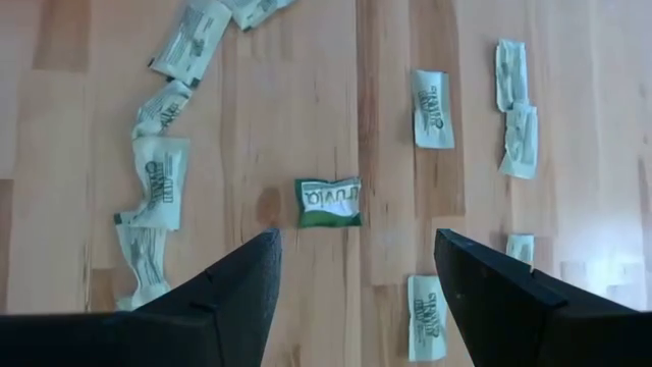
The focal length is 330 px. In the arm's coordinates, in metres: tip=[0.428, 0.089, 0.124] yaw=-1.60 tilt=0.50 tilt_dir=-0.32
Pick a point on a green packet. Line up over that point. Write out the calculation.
Green packet: at (329, 199)
Spot straight below the gripper: (317, 230)
Error right in the image ~ 0.008 m
Error up in the image ~ 0.022 m
Image right, in the arm's axes = (cos(yaw), sin(yaw)) = (cos(-1.60), sin(-1.60)) = (-0.029, -1.000)
Image up, in the arm's axes = (-sin(yaw), cos(yaw)) = (1.000, -0.029)
Move = error right * image right + error up * image up = 0.008 * (-0.029, -1.000) + 0.022 * (1.000, -0.029) = (0.022, -0.009) m
Target = tip + move = (0.428, 0.089) + (0.022, -0.009) = (0.450, 0.080) m
Distance to move = sqrt(0.022**2 + (-0.009)**2) = 0.024 m
Lined up before the move (within 0.02 m)? 0.024 >= 0.02, so no
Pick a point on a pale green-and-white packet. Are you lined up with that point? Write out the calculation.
Pale green-and-white packet: at (433, 122)
Spot straight below the gripper: (317, 230)
Error right in the image ~ 0.090 m
Error up in the image ~ 0.084 m
Image right, in the arm's axes = (cos(yaw), sin(yaw)) = (cos(-1.60), sin(-1.60)) = (-0.029, -1.000)
Image up, in the arm's axes = (-sin(yaw), cos(yaw)) = (1.000, -0.029)
Move = error right * image right + error up * image up = 0.090 * (-0.029, -1.000) + 0.084 * (1.000, -0.029) = (0.081, -0.092) m
Target = tip + move = (0.428, 0.089) + (0.081, -0.092) = (0.509, -0.003) m
Distance to move = sqrt(0.081**2 + (-0.092)**2) = 0.123 m
Lined up (within 0.02 m)? 0.123 >= 0.02, so no
